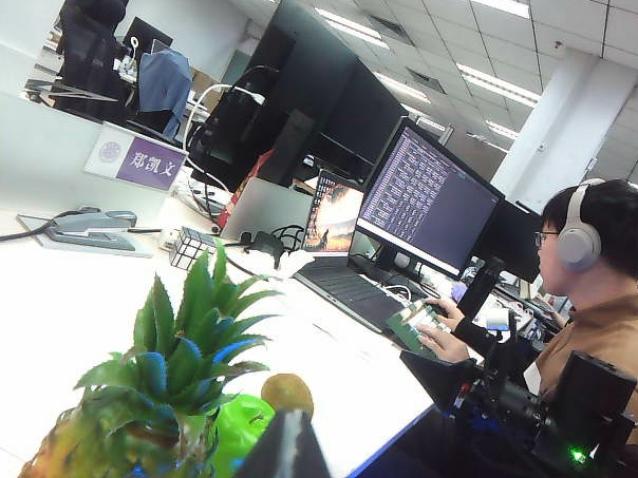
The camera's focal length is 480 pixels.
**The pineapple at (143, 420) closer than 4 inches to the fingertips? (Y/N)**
N

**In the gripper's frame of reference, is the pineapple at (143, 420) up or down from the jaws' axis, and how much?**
5.4 inches down

